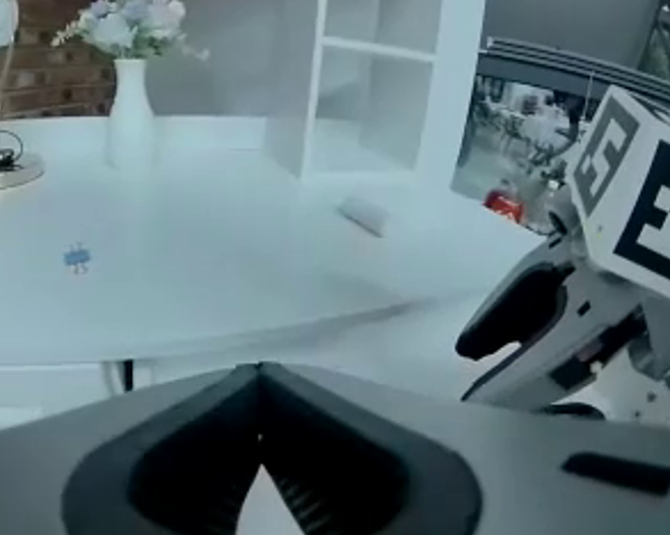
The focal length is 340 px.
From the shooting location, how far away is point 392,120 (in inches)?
30.18

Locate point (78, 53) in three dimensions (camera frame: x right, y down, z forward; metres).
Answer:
(-0.754, -0.625, 0.714)

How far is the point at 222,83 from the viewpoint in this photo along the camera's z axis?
0.916m

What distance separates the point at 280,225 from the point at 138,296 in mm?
211

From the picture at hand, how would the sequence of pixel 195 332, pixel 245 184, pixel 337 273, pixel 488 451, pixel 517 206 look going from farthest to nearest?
pixel 517 206, pixel 245 184, pixel 337 273, pixel 195 332, pixel 488 451

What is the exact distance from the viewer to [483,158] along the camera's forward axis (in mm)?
1332

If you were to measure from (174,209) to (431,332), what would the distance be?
35.8cm

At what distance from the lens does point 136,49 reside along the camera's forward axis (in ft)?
1.373

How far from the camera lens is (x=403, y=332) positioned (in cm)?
39.4

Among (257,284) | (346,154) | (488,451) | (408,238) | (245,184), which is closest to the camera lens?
(488,451)

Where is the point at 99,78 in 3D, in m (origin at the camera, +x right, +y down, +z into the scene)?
(-0.750, -0.595, 0.830)

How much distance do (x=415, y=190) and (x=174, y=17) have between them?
0.543 m

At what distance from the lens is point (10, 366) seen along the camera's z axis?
192mm

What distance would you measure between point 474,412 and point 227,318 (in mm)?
229

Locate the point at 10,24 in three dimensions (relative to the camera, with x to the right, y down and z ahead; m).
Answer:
(-0.449, -0.330, 0.268)

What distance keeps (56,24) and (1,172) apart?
62.1 cm

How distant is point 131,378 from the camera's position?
0.904ft

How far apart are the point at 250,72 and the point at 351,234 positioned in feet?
2.463

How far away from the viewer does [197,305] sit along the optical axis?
11.28 inches

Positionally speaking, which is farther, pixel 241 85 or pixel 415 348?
pixel 241 85

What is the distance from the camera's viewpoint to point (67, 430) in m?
0.065

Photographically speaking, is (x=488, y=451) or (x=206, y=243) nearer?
(x=488, y=451)
